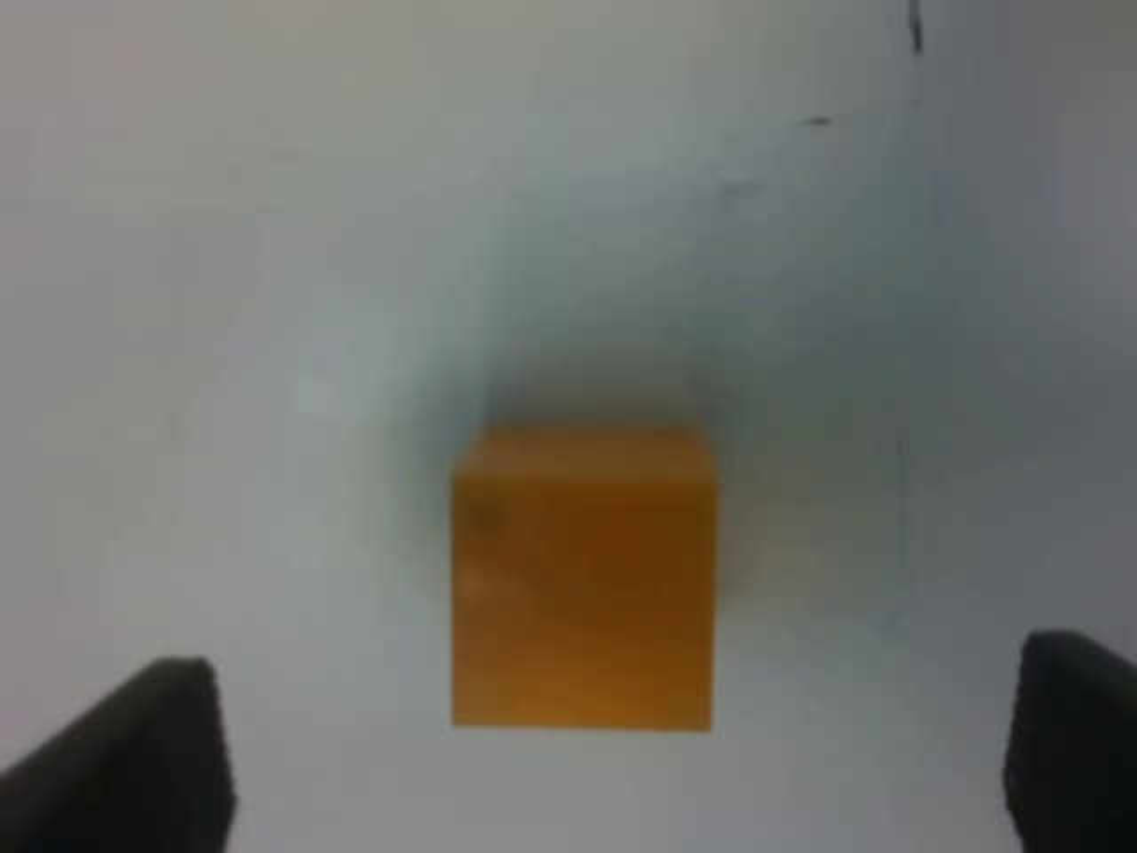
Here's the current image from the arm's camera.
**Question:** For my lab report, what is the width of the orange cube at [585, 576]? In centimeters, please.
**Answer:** 3.8

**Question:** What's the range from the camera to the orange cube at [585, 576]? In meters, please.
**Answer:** 0.158

